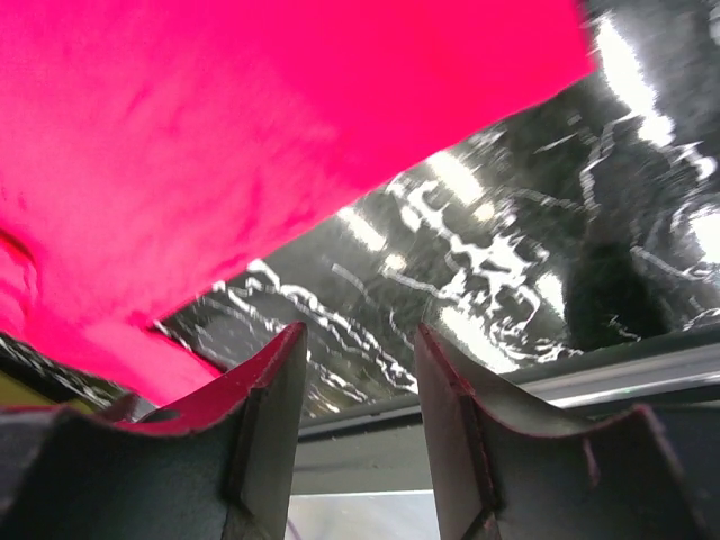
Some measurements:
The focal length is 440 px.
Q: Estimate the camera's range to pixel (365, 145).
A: approximately 21.5 centimetres
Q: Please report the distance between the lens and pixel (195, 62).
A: approximately 20.9 centimetres
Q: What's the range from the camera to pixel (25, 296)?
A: approximately 43.2 centimetres
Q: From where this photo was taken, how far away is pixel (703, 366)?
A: approximately 25.7 centimetres
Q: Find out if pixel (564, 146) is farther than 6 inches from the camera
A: yep
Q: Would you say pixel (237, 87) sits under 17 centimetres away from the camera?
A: nope
